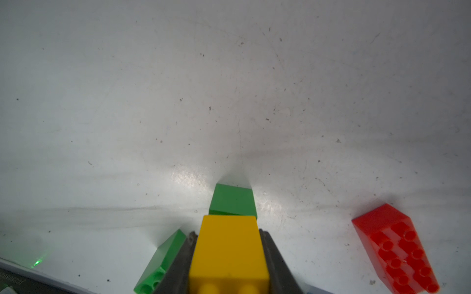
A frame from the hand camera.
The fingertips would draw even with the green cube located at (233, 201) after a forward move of 0.030 m.
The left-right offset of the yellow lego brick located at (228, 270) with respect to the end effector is 0.001 m left.
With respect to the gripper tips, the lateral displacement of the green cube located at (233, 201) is 0.002 m right.
